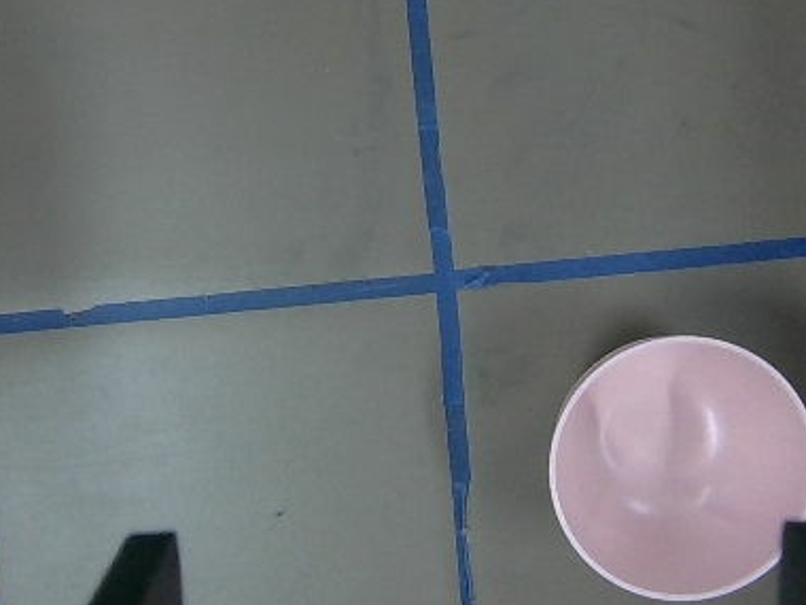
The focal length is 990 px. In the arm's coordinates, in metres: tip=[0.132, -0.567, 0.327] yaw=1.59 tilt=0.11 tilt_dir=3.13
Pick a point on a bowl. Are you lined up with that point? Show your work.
Bowl: pixel (681, 465)
Spot straight below the gripper: (430, 312)
Error right in the picture ~ 0.122 m
Error up in the picture ~ -0.077 m
Picture right, in the arm's axes = (cos(yaw), sin(yaw)) = (cos(1.59), sin(1.59)) = (-0.019, 1.000)
Picture up, in the arm's axes = (-sin(yaw), cos(yaw)) = (-1.000, -0.019)
Move = error right * picture right + error up * picture up = 0.122 * (-0.019, 1.000) + (-0.077) * (-1.000, -0.019) = (0.075, 0.123) m
New position = tip + move = (0.132, -0.567) + (0.075, 0.123) = (0.207, -0.444) m
Distance to move = sqrt(0.075**2 + 0.123**2) = 0.144 m
Lined up (within 0.02 m)? 0.144 >= 0.02, so no
